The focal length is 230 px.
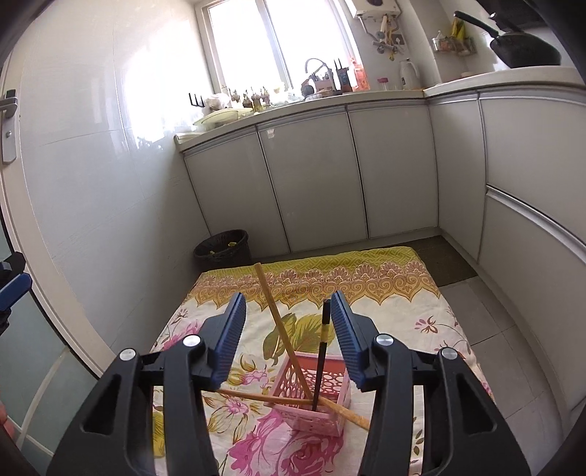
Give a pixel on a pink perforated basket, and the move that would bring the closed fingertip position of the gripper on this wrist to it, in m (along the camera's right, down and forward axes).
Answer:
[313,420], offset (0.024, 0.149, 0.050)

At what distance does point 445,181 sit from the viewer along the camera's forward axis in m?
0.822

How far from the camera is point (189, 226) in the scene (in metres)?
0.980

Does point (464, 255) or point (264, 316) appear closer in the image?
point (264, 316)

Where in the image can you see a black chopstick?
(321, 352)

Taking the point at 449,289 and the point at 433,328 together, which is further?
the point at 449,289

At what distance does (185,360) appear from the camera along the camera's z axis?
0.064 metres

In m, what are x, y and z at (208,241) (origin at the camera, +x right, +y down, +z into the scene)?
(-0.386, -0.005, 1.039)

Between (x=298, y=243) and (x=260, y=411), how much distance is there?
2.961 feet

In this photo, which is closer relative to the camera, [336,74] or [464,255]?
[464,255]

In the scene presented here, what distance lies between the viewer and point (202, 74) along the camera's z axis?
120.7 centimetres

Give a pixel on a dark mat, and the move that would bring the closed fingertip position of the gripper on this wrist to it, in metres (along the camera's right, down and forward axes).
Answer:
(447,264), offset (0.723, 0.064, 0.714)

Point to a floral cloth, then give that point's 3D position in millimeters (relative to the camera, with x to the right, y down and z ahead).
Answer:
[385,315], at (173, 132, 365)

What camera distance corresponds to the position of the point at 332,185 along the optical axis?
0.977 meters

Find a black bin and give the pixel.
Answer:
[223, 249]

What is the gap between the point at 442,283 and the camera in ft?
2.496

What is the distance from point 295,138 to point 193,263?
2.329 ft

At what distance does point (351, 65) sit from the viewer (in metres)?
1.154

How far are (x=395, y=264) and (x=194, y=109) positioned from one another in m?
1.333

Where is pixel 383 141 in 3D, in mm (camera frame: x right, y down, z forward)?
(413, -442, 857)

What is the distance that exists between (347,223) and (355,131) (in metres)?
0.430

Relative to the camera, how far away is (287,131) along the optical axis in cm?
88.7
